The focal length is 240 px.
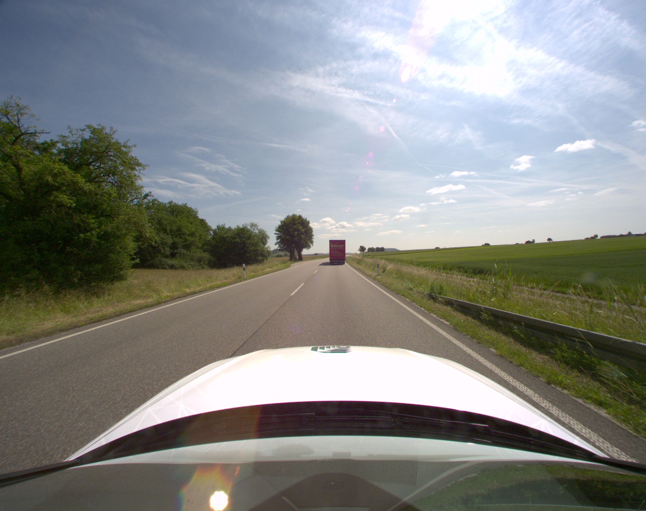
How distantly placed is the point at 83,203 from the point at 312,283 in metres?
12.6

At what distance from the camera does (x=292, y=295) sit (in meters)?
9.31

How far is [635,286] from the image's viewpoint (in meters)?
11.6

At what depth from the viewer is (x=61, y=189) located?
10248mm

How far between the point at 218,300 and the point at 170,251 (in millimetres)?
48946

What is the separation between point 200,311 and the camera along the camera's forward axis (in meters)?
6.92

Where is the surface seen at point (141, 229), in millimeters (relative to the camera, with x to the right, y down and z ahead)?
(-9579, -1264, 12458)

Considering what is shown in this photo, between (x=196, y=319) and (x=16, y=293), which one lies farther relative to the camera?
(x=16, y=293)

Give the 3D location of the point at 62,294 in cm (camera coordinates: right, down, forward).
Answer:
(-1170, 174, 1068)

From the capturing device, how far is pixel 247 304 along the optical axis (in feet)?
25.8

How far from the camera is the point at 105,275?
11.6 meters

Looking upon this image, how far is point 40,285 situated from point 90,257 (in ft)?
10.7

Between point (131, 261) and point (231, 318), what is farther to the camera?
point (131, 261)

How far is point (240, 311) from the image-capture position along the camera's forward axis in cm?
675

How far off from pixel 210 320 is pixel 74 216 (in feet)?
38.6

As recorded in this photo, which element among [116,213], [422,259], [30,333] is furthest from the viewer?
[422,259]

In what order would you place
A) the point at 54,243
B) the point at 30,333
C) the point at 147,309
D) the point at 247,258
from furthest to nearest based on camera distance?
the point at 247,258, the point at 54,243, the point at 147,309, the point at 30,333

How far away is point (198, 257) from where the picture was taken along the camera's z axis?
2235 inches

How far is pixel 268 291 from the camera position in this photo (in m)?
10.7

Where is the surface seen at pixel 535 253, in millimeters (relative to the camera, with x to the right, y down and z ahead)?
(34946, -150, 40556)

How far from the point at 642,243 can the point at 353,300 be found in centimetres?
6203

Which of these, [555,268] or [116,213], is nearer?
[116,213]

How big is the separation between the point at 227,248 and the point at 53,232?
5088 centimetres
